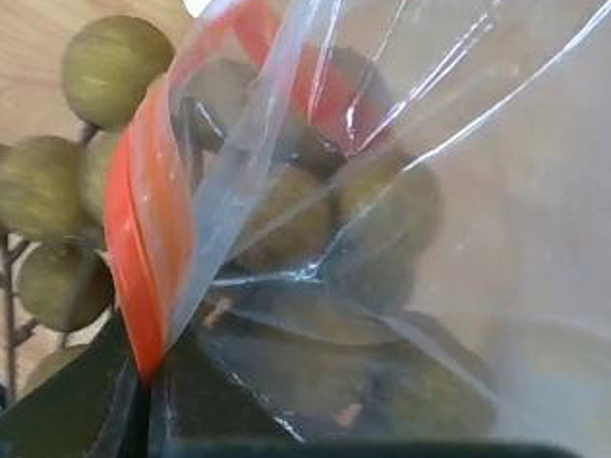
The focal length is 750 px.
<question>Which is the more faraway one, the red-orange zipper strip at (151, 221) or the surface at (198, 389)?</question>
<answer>The red-orange zipper strip at (151, 221)</answer>
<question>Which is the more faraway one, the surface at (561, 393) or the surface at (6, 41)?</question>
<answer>The surface at (6, 41)</answer>
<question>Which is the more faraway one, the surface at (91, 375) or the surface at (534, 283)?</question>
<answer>The surface at (534, 283)</answer>
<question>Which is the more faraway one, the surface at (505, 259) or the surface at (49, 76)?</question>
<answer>The surface at (49, 76)</answer>
